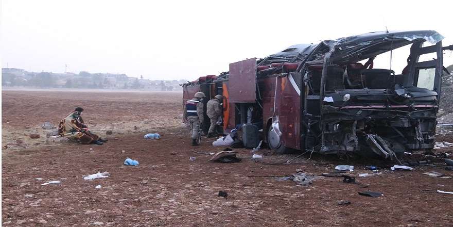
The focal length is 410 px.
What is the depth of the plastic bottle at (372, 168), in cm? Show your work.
Opposite edges: (364, 167), (380, 167)
Actual size ~ 29.9 cm
Size in the image = 380 - 364 = 16 px
Distance from the camera = focal length * actual size / size in the image = 410 * 29.9 / 16 = 766.2 cm
